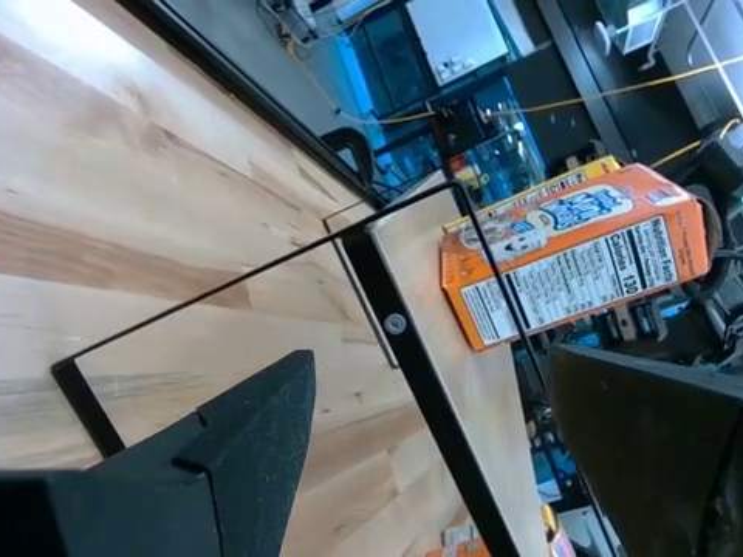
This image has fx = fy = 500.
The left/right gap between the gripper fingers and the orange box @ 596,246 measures 3.3 inches right.
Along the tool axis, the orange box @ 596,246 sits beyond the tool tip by 4.7 inches.
